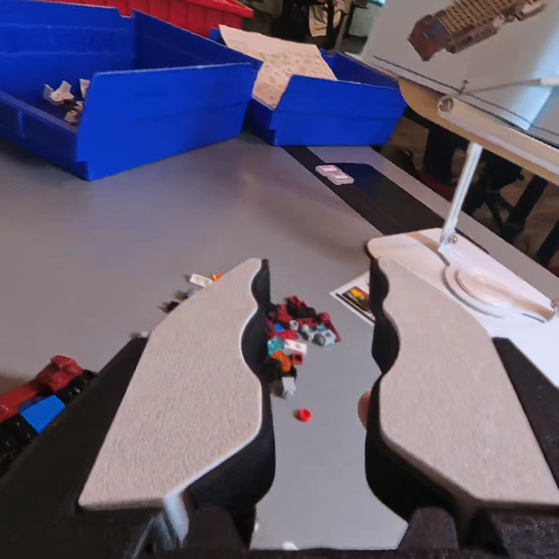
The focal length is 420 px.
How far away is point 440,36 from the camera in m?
0.347

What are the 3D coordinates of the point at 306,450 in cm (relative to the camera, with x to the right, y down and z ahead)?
(1.8, 9.9, 24.1)

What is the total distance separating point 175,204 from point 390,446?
0.395 m

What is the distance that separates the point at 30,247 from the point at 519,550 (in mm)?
354

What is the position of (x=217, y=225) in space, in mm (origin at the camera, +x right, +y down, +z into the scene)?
(-55, -51, 417)

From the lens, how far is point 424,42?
35.8 cm

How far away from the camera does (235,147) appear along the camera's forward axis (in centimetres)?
58.7

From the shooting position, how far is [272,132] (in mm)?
616

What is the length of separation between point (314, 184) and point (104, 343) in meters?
0.360

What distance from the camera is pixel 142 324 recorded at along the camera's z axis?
0.294m

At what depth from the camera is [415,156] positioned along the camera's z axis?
273.0 centimetres

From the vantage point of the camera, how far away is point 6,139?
44.5 centimetres

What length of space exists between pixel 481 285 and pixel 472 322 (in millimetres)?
363

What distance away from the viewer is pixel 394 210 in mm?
546

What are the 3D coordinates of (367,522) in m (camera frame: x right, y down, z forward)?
(0.047, 0.127, 0.214)

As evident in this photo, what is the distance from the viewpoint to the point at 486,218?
2582mm
